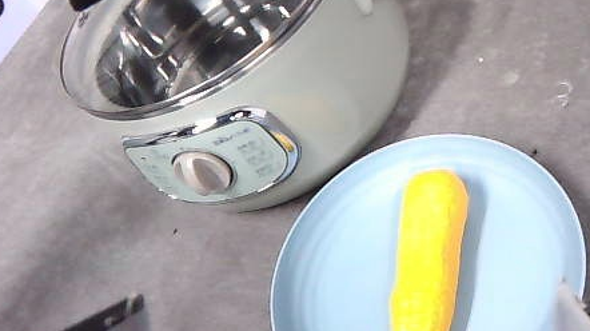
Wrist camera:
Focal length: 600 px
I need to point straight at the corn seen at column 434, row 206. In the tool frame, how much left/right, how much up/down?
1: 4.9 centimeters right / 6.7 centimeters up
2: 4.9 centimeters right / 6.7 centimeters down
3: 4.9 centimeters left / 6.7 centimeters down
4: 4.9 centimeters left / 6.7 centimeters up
2: 4.9 centimeters right / 6.7 centimeters down

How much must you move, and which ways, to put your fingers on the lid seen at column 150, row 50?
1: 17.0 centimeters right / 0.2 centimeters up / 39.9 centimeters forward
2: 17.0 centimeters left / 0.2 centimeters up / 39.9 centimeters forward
2: 17.0 centimeters left / 0.2 centimeters up / 39.9 centimeters forward

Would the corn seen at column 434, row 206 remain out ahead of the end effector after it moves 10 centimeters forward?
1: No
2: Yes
2: Yes

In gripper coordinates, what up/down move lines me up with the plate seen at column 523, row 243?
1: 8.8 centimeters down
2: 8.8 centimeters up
1: 8.8 centimeters down

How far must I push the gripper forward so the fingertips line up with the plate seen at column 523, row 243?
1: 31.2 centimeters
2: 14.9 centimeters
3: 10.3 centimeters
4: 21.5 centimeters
4: 21.5 centimeters

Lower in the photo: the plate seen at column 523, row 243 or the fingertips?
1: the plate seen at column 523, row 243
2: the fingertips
2: the fingertips

